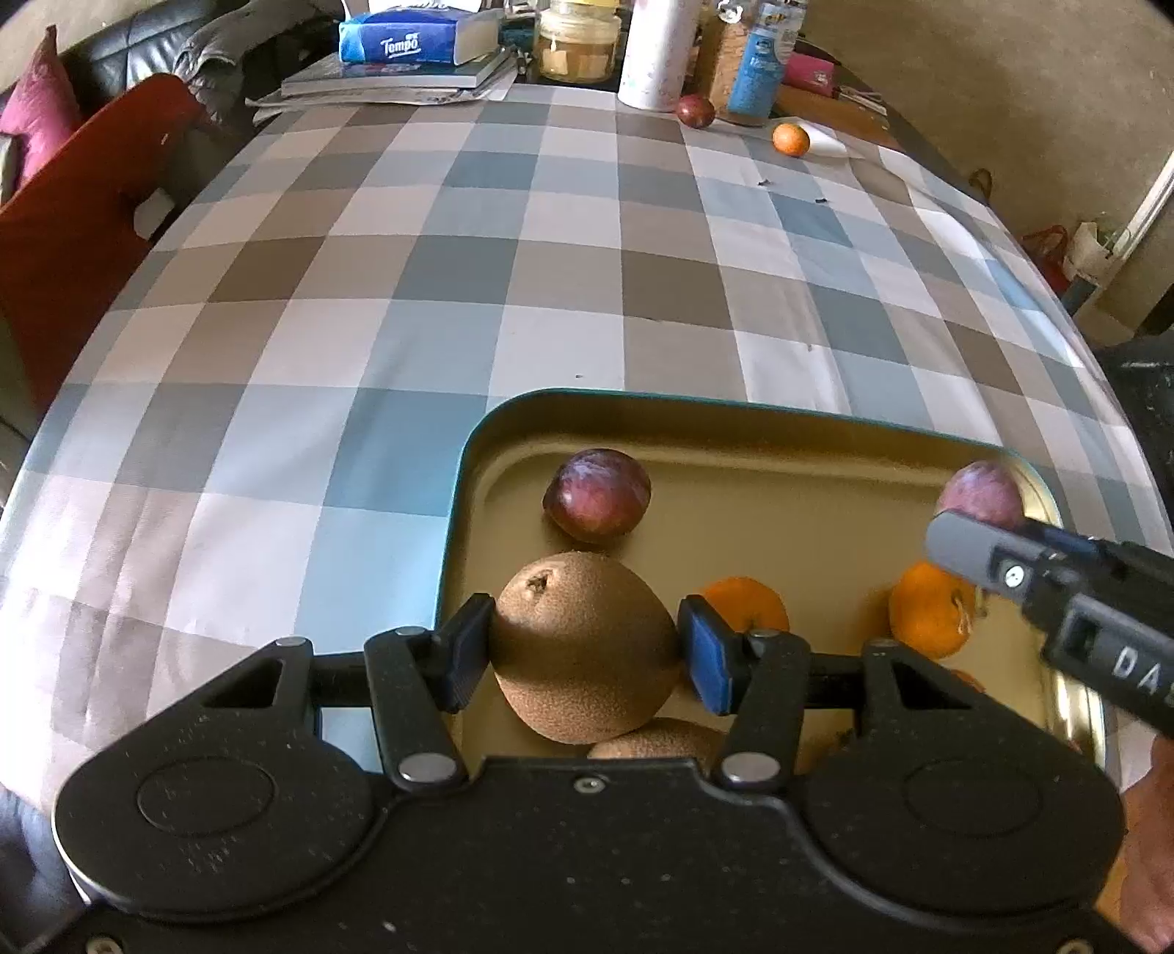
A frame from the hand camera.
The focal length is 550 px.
<question>With pixel columns counted from the left edge, is the gold tray at (808, 505)'s column minus the centre column negative or positive?</question>
<answer>Positive.</answer>
<question>Suppose both were swapped for identical balls at the same spots. Which ball would appear larger, the brown kiwi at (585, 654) or the plum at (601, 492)?</question>
<answer>The brown kiwi.</answer>
<question>Reading the picture as a north-up map, is the brown kiwi further north than the plum?</question>
<answer>No.</answer>
<question>Ignoring the half of the frame that the part of the gold tray at (808, 505) is missing from, which half remains to look at, right or left?</question>
<answer>Right.</answer>
